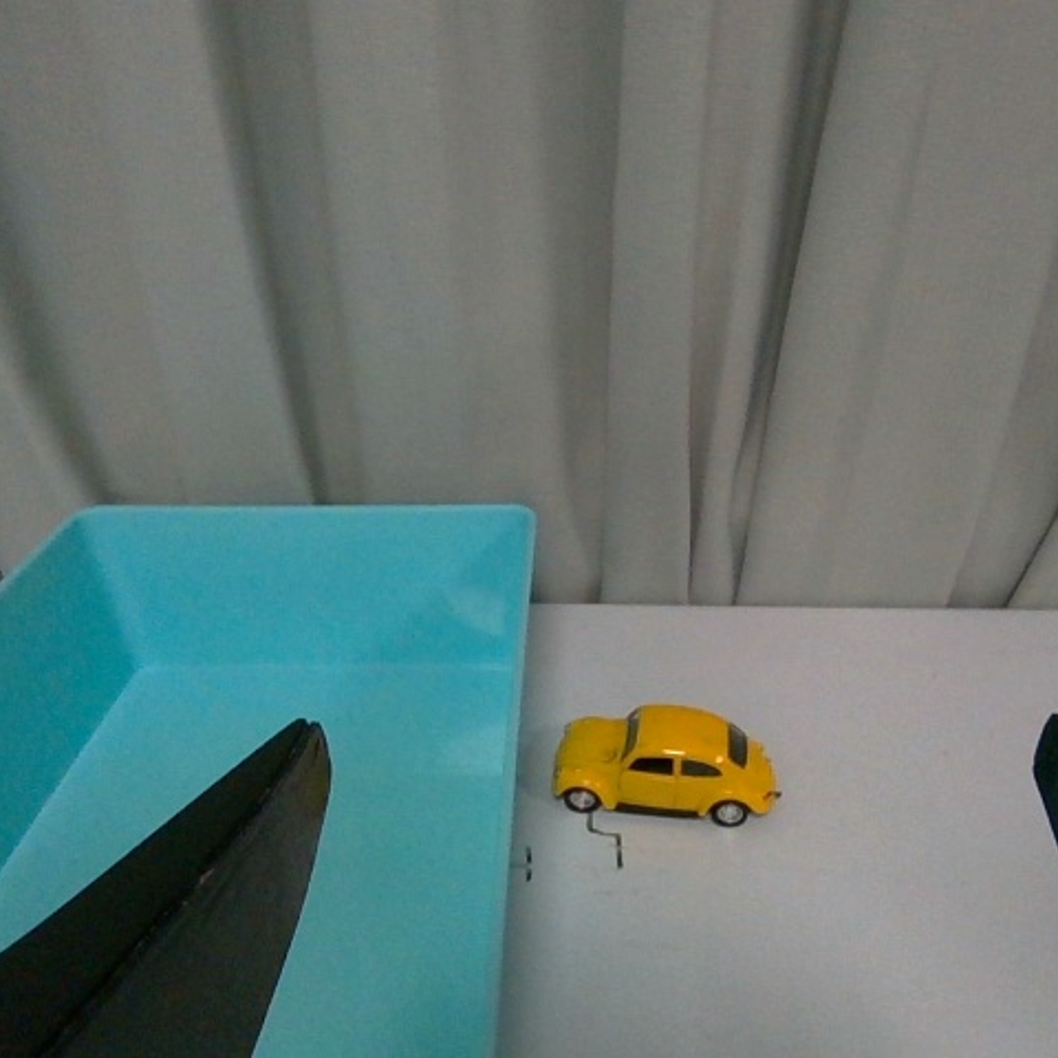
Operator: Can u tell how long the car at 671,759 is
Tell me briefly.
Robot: At its longest, the car at 671,759 measures roughly 10.1 centimeters.
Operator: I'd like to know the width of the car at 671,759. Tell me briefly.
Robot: The car at 671,759 measures 4.9 centimeters across.
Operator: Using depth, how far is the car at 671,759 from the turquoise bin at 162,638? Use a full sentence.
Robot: Measured point to point, the car at 671,759 and the turquoise bin at 162,638 are 30.0 centimeters apart.
